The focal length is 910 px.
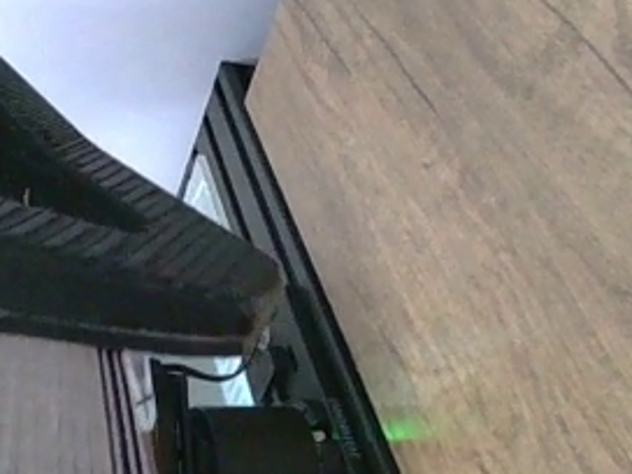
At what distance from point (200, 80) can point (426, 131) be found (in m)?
0.287

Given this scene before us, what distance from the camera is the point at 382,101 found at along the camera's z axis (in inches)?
16.59

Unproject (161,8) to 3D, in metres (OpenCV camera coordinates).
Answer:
(-0.101, -0.150, 0.584)

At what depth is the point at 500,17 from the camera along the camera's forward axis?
0.347 m

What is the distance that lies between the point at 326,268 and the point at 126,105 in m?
0.244

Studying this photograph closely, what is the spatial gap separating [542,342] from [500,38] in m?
0.114

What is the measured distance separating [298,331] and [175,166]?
10.68 inches

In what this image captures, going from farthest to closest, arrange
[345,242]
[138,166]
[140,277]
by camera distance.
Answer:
[138,166]
[345,242]
[140,277]

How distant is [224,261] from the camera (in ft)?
0.310

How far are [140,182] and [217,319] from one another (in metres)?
0.027

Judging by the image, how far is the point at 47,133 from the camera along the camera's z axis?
10.9cm

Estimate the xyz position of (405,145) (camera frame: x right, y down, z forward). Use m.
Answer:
(0.038, -0.040, 0.402)

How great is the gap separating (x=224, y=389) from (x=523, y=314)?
25.2 cm

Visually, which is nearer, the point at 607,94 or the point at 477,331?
the point at 607,94

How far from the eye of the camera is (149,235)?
9.4cm

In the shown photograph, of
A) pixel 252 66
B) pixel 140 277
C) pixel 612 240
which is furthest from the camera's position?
pixel 252 66

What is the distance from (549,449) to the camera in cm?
30.7

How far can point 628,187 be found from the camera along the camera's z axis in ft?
0.931

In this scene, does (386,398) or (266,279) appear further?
(386,398)

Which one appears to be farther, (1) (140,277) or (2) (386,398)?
(2) (386,398)

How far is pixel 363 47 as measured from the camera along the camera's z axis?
44.2 centimetres

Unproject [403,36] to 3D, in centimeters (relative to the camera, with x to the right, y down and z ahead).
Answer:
(3.8, -9.0, 41.1)

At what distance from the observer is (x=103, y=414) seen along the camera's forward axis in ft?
0.241
